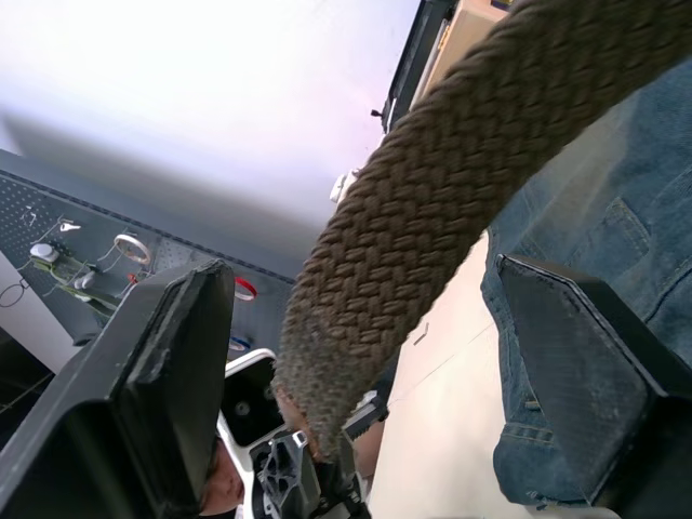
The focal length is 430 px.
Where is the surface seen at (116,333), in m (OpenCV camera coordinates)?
(-0.033, 0.012, 0.062)

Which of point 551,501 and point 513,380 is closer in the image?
point 551,501

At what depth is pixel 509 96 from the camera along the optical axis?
0.067 metres

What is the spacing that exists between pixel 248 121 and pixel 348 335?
0.886 m

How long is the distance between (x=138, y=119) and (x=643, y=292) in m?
0.997

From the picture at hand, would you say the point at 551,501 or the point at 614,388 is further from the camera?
the point at 551,501

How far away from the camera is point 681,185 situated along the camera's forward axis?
211mm

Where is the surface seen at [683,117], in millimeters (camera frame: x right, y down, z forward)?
(179, -72, 218)

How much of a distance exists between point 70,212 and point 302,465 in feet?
3.745

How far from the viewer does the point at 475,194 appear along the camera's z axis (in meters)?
0.073

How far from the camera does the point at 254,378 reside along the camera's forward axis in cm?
22.6

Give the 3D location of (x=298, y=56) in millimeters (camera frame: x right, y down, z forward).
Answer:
(-83, -372, 790)

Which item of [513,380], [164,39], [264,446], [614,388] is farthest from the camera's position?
[164,39]

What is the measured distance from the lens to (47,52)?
883mm

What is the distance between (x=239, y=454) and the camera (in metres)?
0.211

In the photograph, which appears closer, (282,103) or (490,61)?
(490,61)

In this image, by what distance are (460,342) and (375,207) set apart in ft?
1.648

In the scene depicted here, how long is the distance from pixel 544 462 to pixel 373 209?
24.7 cm

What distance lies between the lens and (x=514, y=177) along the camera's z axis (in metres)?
0.073

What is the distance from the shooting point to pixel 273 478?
0.602ft

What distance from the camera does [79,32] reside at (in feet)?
2.769

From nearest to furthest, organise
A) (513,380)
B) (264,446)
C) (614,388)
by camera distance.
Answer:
(614,388) < (264,446) < (513,380)

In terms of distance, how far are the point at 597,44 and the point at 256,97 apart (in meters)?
0.868
